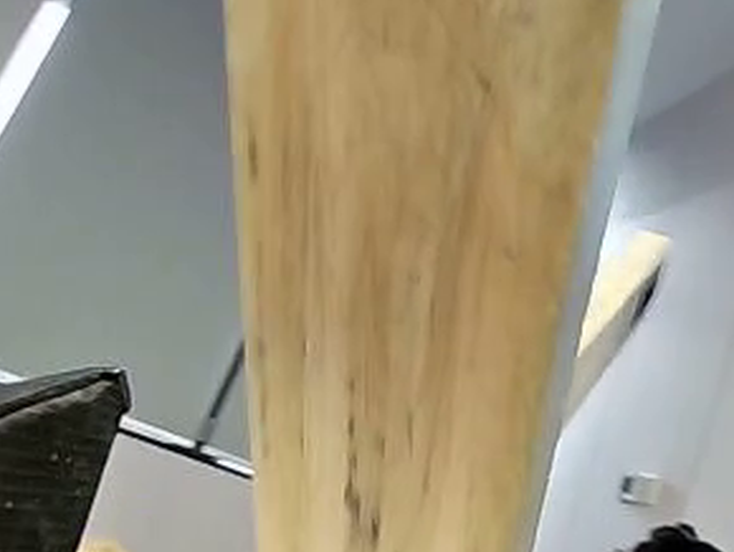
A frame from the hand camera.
### camera to point column 340, row 350 distance pls
No need to be exact.
0.07 m

### Compute the norm of the vector from point column 340, row 350 to point column 535, row 236. No need to be exact.
0.02 m

### How far away from the viewer does point column 484, row 515 sit? No need to be exact.
0.08 m

### How far is point column 29, row 403 from where the picture was taken? No need to be exact.
0.09 m

### So is point column 540, row 229 further from the camera than 0.11 m, would you say? Answer yes or no.
no

### So how far away from us is point column 535, row 236 in this picture? No need to be exact.
0.07 m

### I'd like to know the distance between point column 540, row 229 and point column 484, row 515. No need to be exact.
0.03 m

### Camera distance of point column 315, row 112? No need to be exact.
0.07 m

